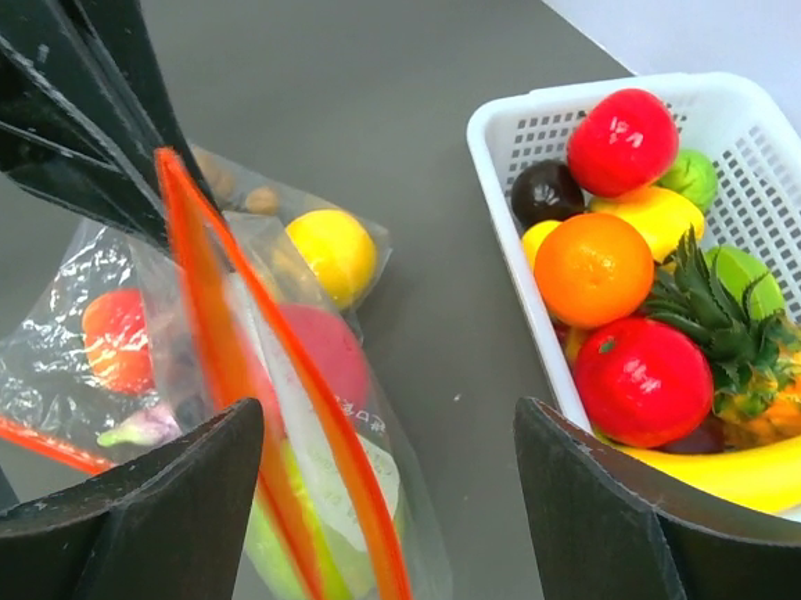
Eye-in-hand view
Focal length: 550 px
Input: If the orange-red zip strip were spun around to face directly toward the red-yellow apple, which side of the picture would it be facing, left or right?
Output: left
Input: To put a marker next to the orange-red zip strip on the side farthest from the red-yellow apple, should it go on the right or left of the orange-red zip strip in the photo?
Output: right
Input: With only the camera's flash lighting them and equally reflective surfaces, which should I tell someone will look dimmer, the orange-red zip strip or the lemon?
Output: the lemon
Input: In the camera's view, which way, right or left, should the lemon be pushed to move it toward the gripper?
Output: right
Input: If you crop this photo a little at a time from the top edge, which of the orange-red zip strip or the lemon gets cut off first?
Output: the lemon
Input: Would a stick that only spans the distance from the camera to the orange-red zip strip be long enough to touch the red-yellow apple from the camera?
Output: no
